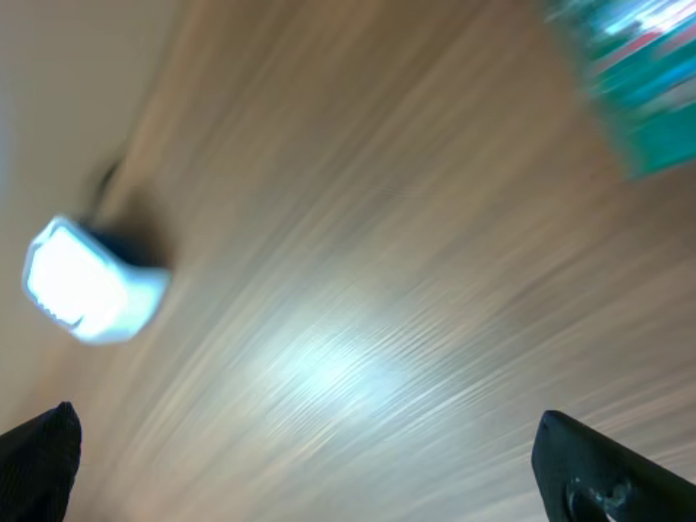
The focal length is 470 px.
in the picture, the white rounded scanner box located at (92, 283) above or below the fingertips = above
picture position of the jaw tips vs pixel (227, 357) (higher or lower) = lower
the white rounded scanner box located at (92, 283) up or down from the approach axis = down
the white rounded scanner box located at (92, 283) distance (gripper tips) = 44.8 cm
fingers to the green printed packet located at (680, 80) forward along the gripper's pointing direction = 15.4 cm
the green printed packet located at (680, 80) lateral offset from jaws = right: 16.7 cm
